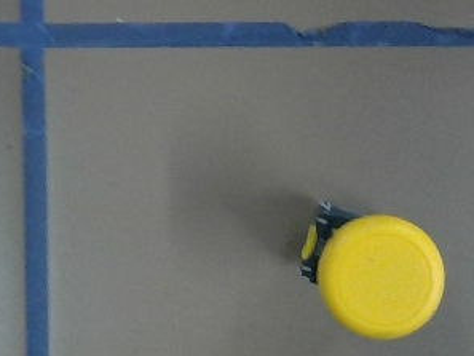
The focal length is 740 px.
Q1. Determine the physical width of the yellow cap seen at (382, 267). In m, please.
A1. About 0.038 meters.

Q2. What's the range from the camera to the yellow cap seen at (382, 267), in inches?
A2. About 8.9 inches.

